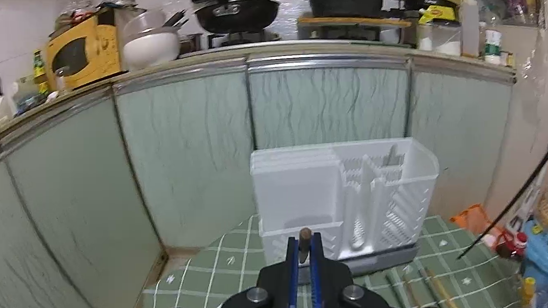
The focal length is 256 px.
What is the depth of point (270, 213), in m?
0.320
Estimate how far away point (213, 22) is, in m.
0.715
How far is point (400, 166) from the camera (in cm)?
38.4
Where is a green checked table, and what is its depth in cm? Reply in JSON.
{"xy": [227, 273], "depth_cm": 38.1}
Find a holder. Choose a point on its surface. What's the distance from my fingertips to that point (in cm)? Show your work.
Where the fingertips would meet: pixel (300, 250), depth ≈ 13.1 cm
Holder: pixel (343, 195), depth ≈ 30.0 cm
Forward = object depth - fingertip depth = 30.0 - 13.1 = 16.9 cm
Right of the fingertips ≈ 5.1 cm
Down from the fingertips ≈ -2.2 cm
Total distance = sqrt(forward^2 + right^2 + down^2) = sqrt(16.9^2 + 5.1^2 + (-2.2)^2) = 17.8 cm
